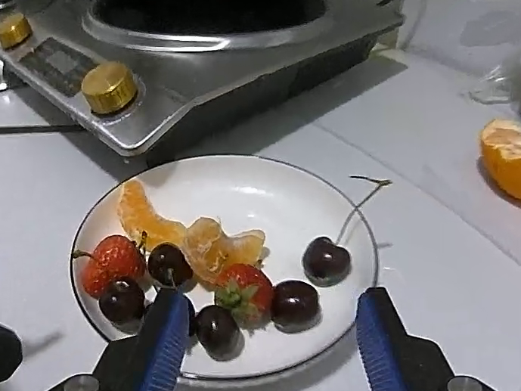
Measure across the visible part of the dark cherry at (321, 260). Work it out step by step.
Actual size ≈ 2.9 cm
Edges: (305, 250), (346, 275)
Size in the image = √((346 − 305)² + (275 − 250)²) = 48 px
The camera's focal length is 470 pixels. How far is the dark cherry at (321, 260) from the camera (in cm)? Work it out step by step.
Distance = focal length × actual size / size in the image = 470 × 2.9 / 48 = 28.4 cm
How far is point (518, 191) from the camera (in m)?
0.360
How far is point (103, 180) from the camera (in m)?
0.369
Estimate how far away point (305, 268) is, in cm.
28.2
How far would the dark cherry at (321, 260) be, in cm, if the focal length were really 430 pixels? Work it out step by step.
Distance = focal length × actual size / size in the image = 430 × 2.9 / 48 = 26.0 cm
